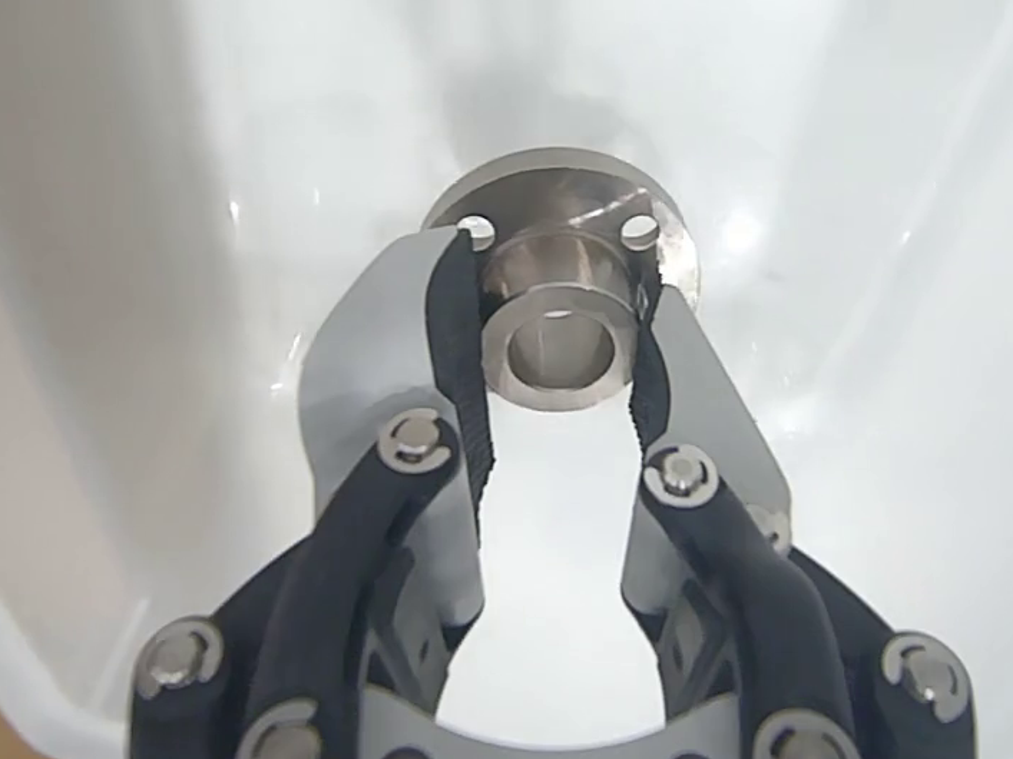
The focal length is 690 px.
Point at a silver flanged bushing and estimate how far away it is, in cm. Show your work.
Position in the image: (565, 225)
Edge pixels: (526, 152), (619, 389)
Apparent span = sqrt((619 - 526)^2 + (389 - 152)^2) = 255 px
Actual span ≈ 4.9 cm
Depth = focal length * actual span / apparent span = 690 * 4.9 / 255 = 13.3 cm
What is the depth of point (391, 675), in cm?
7.7
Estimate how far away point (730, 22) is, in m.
0.144
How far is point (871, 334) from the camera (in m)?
0.197
